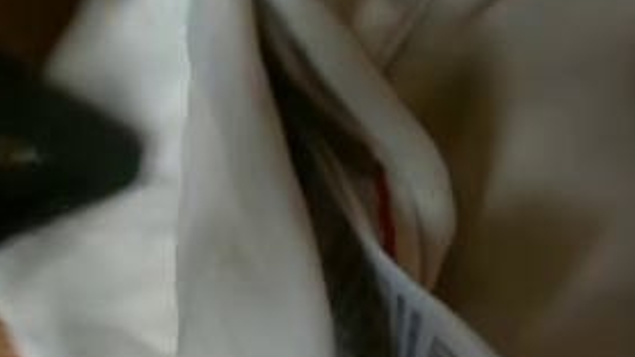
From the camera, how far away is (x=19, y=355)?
0.269 meters

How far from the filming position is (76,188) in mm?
214

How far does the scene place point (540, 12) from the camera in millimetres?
160

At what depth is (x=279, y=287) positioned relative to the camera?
0.290ft

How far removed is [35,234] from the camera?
240mm

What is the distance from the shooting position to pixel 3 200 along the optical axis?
0.204m
